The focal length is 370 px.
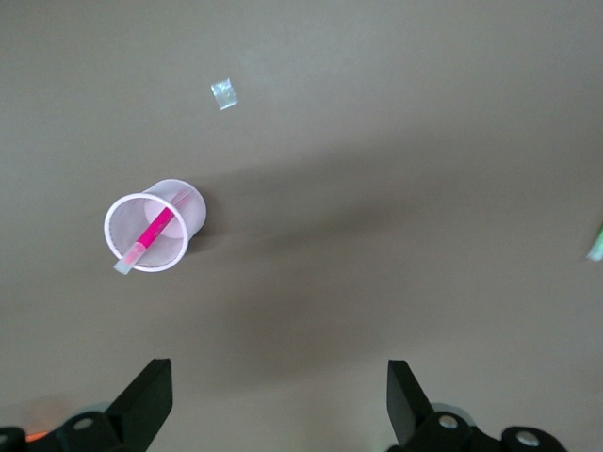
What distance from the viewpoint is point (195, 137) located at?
0.451 meters

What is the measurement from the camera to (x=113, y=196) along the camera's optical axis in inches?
18.66

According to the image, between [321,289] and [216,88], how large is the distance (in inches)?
11.72

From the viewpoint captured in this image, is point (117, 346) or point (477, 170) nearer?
point (477, 170)

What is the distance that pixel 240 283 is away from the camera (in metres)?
0.518

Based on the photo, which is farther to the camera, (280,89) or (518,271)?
(518,271)

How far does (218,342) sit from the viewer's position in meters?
0.549

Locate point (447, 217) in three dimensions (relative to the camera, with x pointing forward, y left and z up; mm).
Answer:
(489, -191, 16)

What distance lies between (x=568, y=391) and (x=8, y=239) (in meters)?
0.874

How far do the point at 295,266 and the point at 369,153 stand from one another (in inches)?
7.21

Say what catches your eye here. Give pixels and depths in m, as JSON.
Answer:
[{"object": "cup", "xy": [187, 206], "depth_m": 0.420}]

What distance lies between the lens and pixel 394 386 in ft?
0.456

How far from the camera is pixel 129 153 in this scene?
0.456 m

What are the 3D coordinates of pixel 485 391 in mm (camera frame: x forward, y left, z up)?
(586, -293, -261)

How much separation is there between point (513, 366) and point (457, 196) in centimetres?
30.4

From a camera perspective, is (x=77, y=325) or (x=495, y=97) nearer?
(x=495, y=97)

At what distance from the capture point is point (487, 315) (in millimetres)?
539

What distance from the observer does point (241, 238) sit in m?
0.495
